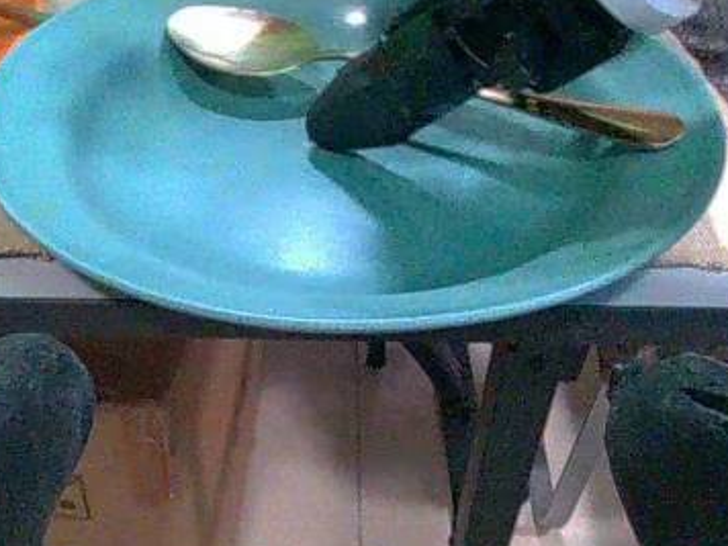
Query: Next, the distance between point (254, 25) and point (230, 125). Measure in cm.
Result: Approximately 4.0 cm.
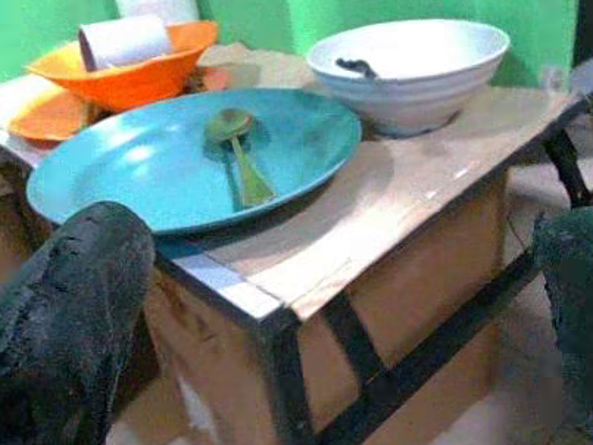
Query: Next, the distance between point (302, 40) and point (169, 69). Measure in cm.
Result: Approximately 19.3 cm.
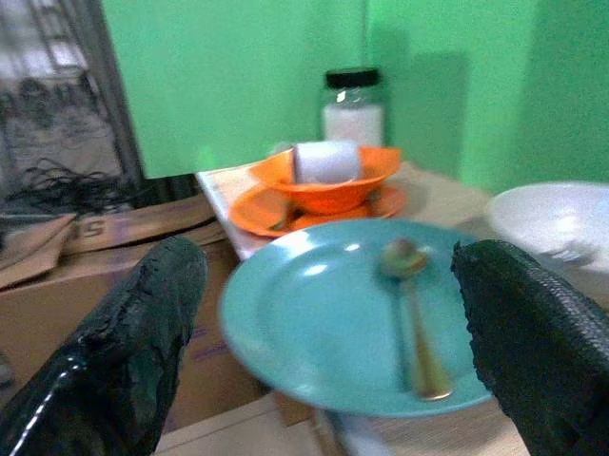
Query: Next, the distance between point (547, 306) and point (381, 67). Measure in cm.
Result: Approximately 64.5 cm.
